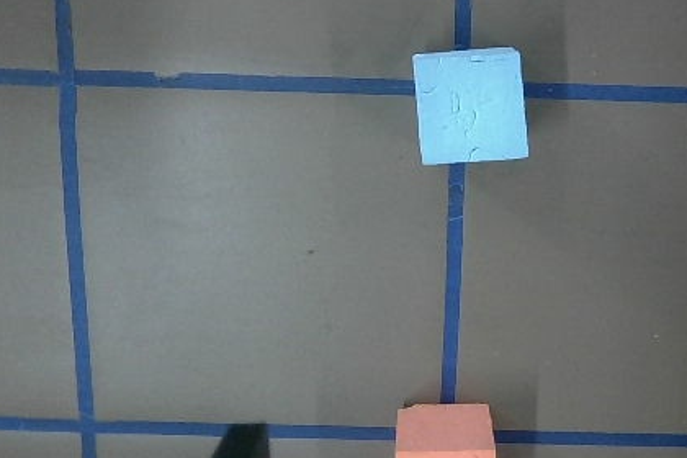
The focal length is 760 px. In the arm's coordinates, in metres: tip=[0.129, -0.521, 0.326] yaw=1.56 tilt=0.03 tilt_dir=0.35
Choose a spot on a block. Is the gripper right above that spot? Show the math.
Block: at (445, 440)
Spot straight below the gripper: (455, 181)
Error right in the image ≈ -0.009 m
Error up in the image ≈ -0.159 m
Image right, in the arm's axes = (cos(yaw), sin(yaw)) = (cos(1.56), sin(1.56)) = (0.011, 1.000)
Image up, in the arm's axes = (-sin(yaw), cos(yaw)) = (-1.000, 0.011)
Move = error right × image right + error up × image up = -0.009 × (0.011, 1.000) + (-0.159) × (-1.000, 0.011) = (0.159, -0.011) m
New position = tip + move = (0.129, -0.521) + (0.159, -0.011) = (0.288, -0.532) m
Distance to move = √(0.159² + (-0.011)²) = 0.159 m
Lined up (within 0.02 m)? 0.159 ≥ 0.02, so no
